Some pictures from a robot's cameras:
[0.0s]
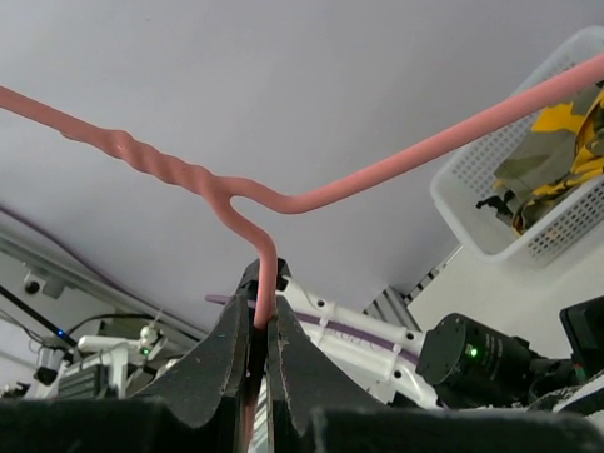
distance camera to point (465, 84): 84.5 centimetres
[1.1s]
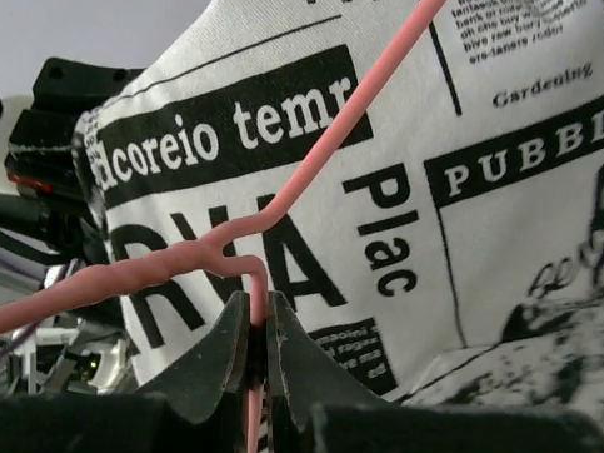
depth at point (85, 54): 69.5 centimetres
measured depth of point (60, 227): 30.0 centimetres
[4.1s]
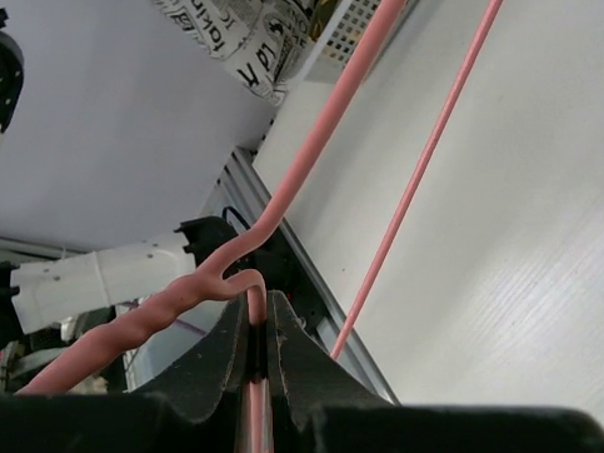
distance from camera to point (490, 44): 47.4 centimetres
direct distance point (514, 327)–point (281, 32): 37.1 centimetres
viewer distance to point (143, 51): 72.3 centimetres
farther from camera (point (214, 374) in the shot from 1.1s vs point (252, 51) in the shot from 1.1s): point (252, 51) in the shot from 1.1s
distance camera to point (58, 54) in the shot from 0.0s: 70.2 centimetres
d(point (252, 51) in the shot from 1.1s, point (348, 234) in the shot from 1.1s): 7.4 centimetres
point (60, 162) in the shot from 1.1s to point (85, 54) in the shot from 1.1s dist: 56.8 centimetres
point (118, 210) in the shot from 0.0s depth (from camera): 83.0 centimetres
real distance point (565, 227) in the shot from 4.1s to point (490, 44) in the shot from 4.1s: 19.7 centimetres
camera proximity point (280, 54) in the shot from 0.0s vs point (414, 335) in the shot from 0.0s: point (414, 335) in the shot from 0.0s
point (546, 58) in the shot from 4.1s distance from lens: 42.4 centimetres
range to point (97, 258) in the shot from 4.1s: 53.6 centimetres
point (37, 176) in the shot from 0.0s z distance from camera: 77.5 centimetres
